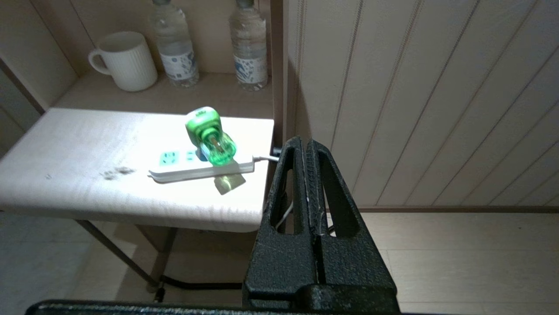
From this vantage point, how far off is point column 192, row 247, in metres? About 1.200 m from the camera.
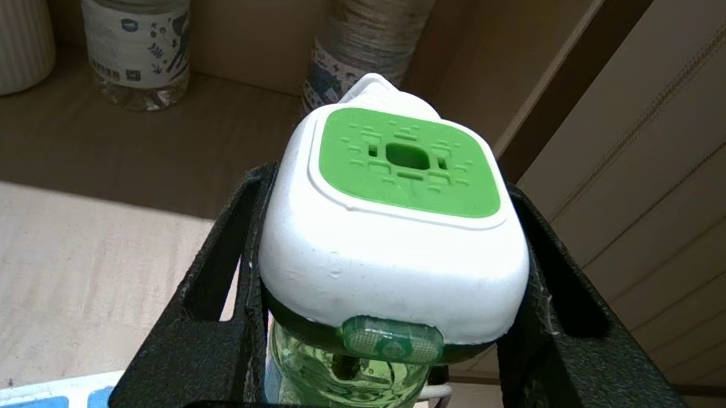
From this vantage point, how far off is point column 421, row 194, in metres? About 0.082 m from the camera.
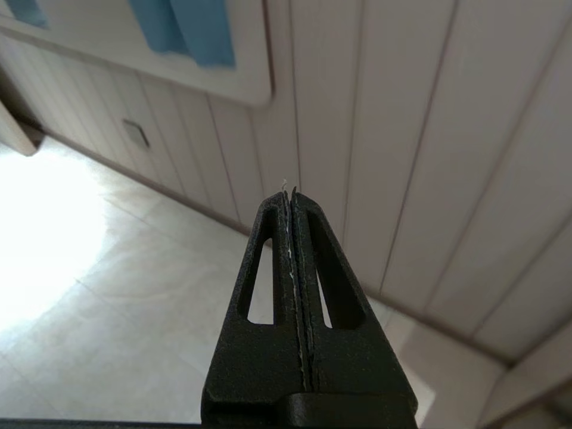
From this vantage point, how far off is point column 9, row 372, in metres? About 1.074 m from the camera.
